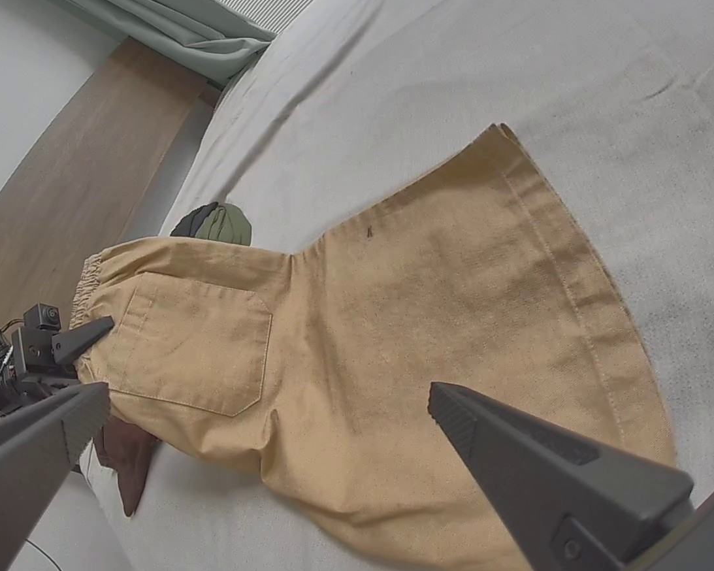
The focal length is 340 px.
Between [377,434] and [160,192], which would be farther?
[160,192]

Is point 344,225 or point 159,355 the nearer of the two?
point 159,355

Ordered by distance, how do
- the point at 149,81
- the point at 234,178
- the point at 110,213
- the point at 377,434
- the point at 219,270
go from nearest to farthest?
the point at 377,434 < the point at 219,270 < the point at 234,178 < the point at 110,213 < the point at 149,81

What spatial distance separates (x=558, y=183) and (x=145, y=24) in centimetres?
136.1

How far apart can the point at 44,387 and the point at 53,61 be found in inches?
48.72

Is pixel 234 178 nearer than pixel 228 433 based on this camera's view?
No

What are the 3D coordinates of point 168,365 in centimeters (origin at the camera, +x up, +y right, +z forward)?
(-7.1, -14.9, 24.9)

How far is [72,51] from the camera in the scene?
2.416ft

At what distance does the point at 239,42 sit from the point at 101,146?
61.9cm

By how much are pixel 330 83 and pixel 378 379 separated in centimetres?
45.8

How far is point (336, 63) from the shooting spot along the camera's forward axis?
499mm

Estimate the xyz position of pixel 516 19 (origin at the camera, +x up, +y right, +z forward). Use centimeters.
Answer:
(23.9, 17.0, 25.8)

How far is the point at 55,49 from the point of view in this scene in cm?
68.7

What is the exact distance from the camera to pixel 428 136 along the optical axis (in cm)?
29.4

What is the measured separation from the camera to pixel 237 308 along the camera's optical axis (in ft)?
1.000

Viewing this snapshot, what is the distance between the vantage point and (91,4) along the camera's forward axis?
0.677m

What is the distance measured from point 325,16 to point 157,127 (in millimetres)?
710

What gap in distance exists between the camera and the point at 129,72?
34.68 inches

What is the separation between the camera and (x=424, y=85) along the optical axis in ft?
1.062

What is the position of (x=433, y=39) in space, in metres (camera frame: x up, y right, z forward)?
(0.279, 0.106, 0.339)

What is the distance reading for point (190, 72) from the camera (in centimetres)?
107.7

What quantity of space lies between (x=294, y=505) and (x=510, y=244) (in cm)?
24.0

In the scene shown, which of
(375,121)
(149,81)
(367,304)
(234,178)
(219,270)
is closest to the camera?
(367,304)
